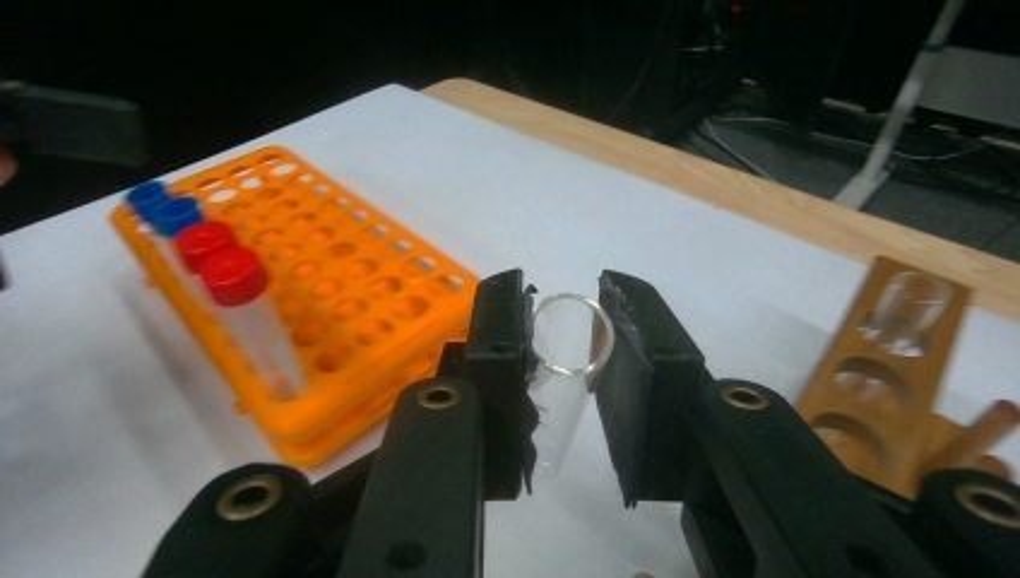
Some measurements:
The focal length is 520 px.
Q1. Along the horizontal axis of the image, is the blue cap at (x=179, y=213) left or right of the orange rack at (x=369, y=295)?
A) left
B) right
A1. A

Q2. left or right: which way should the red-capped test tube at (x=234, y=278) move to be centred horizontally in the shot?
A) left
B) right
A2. B

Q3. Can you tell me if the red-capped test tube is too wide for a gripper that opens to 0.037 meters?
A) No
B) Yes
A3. A

